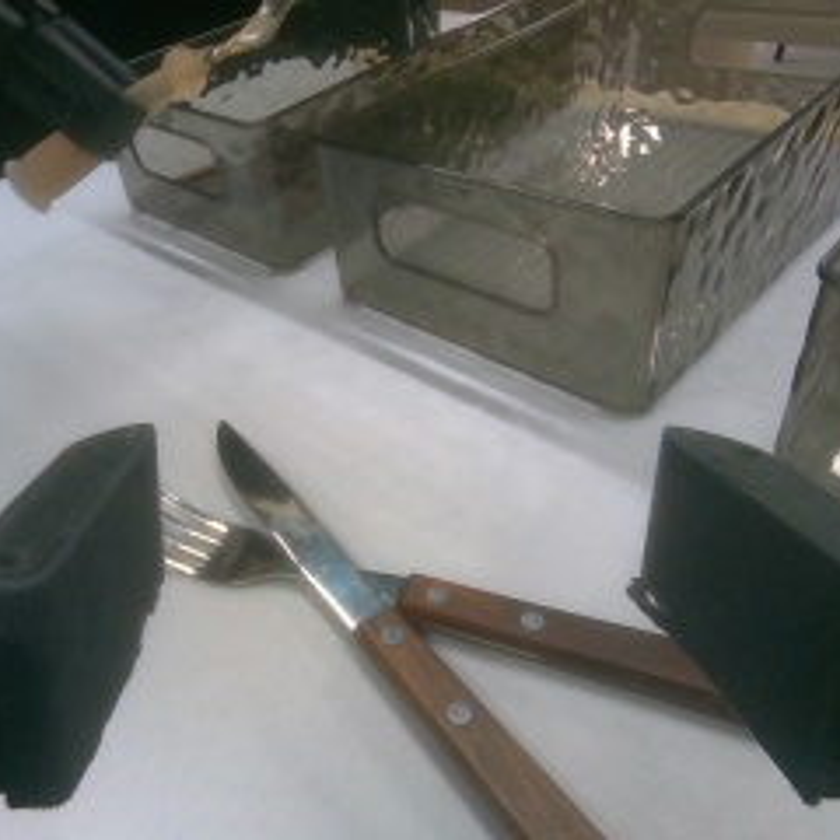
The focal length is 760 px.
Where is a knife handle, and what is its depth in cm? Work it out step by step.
Position in the image: (533, 806)
Edges: (452, 757), (494, 719)
Apparent size = sqrt((494 - 452)^2 + (757 - 719)^2) = 57 px
Real size: about 1.3 cm
Depth = focal length * real size / apparent size = 760 * 1.3 / 57 = 17.3 cm
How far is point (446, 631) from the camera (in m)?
0.209
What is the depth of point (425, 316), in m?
0.316
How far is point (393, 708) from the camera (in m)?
0.198
